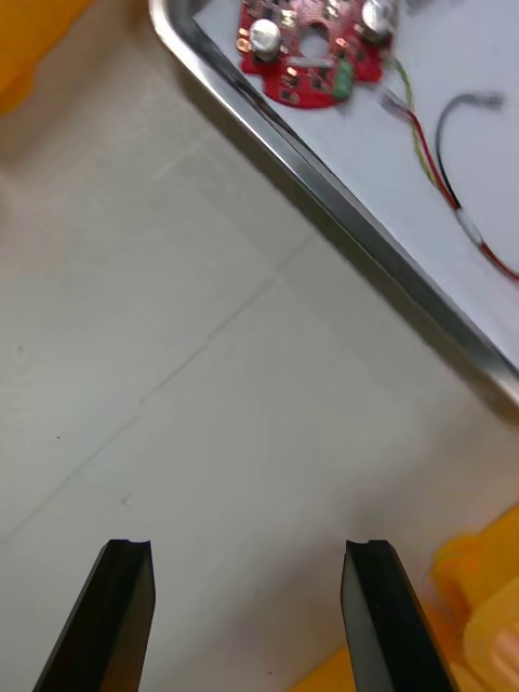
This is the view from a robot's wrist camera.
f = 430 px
From where the picture was taken, pixel 89,511 is about 0.289 metres away.
The camera is separated from pixel 243,348 by 0.273 metres.
Seen from the camera, pixel 337,401 lies at a depth of 0.272 metres.
In the real scene, pixel 337,401 and pixel 243,348 are separated by 0.069 metres, point to point.
By my estimate, pixel 303,234 is 0.267 metres from the camera.
In this image, the depth of pixel 114,358 is roughly 0.279 metres.
The camera is separated from pixel 68,62 by 0.268 metres.
